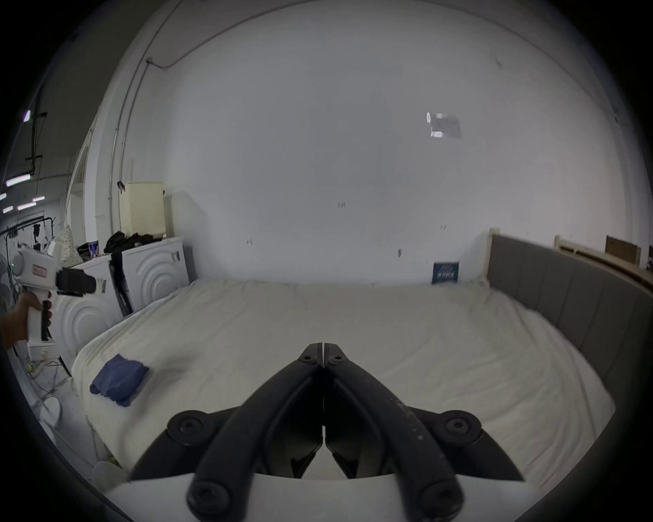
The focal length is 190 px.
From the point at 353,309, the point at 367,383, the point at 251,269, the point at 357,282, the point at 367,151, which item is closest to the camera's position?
the point at 367,383

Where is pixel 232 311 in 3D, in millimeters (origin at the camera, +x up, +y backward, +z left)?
(-229, -806, 434)

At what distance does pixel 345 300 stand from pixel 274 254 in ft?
1.955

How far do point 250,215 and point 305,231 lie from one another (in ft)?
1.342

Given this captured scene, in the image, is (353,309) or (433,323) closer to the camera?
(433,323)

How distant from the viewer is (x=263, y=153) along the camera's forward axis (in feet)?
3.595

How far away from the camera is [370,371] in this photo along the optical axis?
459 mm

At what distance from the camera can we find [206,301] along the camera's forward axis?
2.916ft

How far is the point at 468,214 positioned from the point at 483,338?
79.9cm

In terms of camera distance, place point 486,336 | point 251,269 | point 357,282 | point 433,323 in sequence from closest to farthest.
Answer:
point 486,336
point 433,323
point 357,282
point 251,269

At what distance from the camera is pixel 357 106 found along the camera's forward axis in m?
0.912

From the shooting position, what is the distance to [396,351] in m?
0.525

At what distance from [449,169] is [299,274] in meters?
1.151

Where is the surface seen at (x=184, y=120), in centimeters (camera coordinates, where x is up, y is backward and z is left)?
(130.8, -114.2, 131.3)

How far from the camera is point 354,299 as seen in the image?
2.976ft

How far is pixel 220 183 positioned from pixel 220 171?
97 mm

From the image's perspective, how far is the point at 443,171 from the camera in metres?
0.925

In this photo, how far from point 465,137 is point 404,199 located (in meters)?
0.621

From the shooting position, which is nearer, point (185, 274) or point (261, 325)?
point (261, 325)

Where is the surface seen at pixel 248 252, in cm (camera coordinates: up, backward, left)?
(6.5, -128.6, 55.1)

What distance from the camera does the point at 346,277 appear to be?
118.7 cm

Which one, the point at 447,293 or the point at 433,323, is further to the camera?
the point at 447,293

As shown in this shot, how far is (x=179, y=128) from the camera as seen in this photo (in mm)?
1173
